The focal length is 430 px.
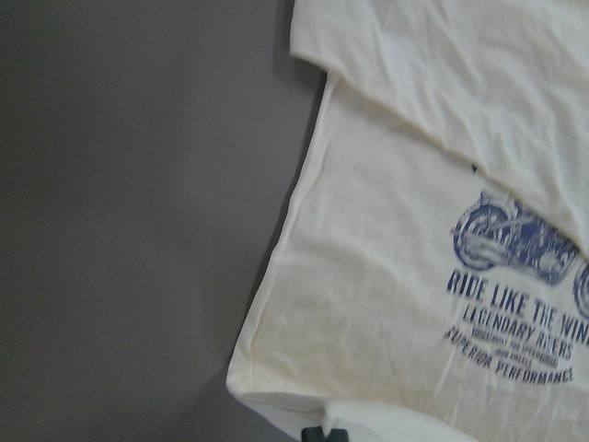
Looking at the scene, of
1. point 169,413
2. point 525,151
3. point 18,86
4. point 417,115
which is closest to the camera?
point 18,86

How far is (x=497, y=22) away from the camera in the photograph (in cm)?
31.2

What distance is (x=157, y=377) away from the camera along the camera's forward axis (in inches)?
10.23

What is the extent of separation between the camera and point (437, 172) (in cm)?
31.0

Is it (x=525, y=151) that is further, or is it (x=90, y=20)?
(x=525, y=151)

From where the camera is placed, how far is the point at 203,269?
0.886ft

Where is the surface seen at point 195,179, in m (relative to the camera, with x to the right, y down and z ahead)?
(-0.062, -0.028, 0.266)

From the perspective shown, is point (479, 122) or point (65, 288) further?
point (479, 122)

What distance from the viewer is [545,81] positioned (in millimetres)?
326

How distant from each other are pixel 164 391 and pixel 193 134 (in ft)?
0.521

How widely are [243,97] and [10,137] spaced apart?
13.5 cm

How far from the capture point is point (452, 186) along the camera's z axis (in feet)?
1.032

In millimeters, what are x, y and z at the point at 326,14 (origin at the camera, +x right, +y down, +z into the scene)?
(20, -134, 274)

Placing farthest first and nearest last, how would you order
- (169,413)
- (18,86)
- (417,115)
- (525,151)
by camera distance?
1. (525,151)
2. (417,115)
3. (169,413)
4. (18,86)

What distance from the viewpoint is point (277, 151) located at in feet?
0.923

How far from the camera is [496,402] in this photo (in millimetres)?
341

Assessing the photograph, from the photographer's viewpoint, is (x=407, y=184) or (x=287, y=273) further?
(x=407, y=184)

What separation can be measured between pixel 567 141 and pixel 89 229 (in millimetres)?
350

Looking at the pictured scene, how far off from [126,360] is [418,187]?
8.80 inches

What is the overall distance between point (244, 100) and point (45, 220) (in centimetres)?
13.8

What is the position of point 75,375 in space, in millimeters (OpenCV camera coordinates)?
(-127, 88, 247)

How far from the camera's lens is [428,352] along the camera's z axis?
12.63 inches

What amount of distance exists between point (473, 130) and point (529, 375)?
0.670ft
